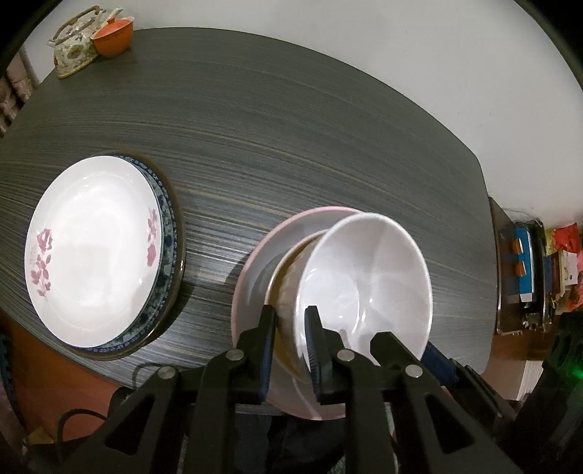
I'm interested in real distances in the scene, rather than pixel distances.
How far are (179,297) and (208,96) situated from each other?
244 mm

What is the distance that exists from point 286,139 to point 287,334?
0.220 meters

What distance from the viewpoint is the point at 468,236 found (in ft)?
1.096

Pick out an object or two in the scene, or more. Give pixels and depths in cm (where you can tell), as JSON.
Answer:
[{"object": "floral teapot", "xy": [72, 47]}, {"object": "blue-patterned plate", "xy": [168, 226], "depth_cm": 17.5}, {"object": "pink plate", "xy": [255, 277], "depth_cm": 14.7}, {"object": "white bowl", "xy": [368, 277], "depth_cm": 17.7}, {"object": "dark striped table", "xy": [292, 127], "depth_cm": 25.0}, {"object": "orange cup", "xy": [111, 35]}]

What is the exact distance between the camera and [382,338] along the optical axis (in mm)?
106

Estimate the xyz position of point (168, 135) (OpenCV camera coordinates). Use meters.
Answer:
(-0.133, -0.129, 0.204)

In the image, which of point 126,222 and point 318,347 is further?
point 126,222

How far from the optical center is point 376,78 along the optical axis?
0.345m

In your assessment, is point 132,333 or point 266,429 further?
point 266,429

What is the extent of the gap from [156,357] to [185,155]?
0.203 meters

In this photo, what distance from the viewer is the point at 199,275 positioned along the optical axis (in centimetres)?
19.3

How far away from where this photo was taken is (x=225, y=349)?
0.187m

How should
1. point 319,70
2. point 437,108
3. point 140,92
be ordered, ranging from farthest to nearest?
point 437,108
point 319,70
point 140,92

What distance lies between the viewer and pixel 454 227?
318 millimetres

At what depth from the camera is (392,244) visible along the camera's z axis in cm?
15.3

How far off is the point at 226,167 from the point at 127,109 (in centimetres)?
17.4

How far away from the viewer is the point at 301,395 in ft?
0.462

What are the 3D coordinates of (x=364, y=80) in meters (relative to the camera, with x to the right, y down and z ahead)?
(0.149, -0.329, 0.325)
